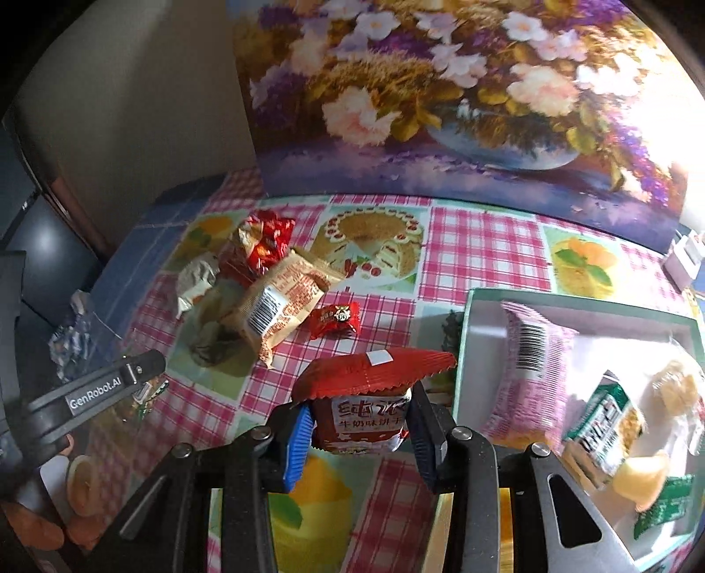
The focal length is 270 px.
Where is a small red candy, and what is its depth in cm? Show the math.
Location: (336, 317)
Opposite edges: (309, 324), (359, 316)
Apparent size = sqrt((359 - 309)**2 + (324 - 316)**2) = 51 px
Actual size ~ 4.3 cm
Depth = focal length * actual size / apparent size = 270 * 4.3 / 51 = 22.8 cm
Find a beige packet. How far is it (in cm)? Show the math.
Location: (282, 297)
Opposite edges: (247, 341), (316, 257)
Apparent size = sqrt((316 - 247)**2 + (341 - 257)**2) = 109 px
Actual size ~ 9.0 cm
Depth = focal length * actual size / apparent size = 270 * 9.0 / 109 = 22.3 cm
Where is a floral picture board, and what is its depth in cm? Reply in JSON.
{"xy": [480, 98], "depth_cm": 18.3}
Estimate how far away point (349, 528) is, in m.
0.139
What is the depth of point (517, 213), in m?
0.251
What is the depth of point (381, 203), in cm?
29.5
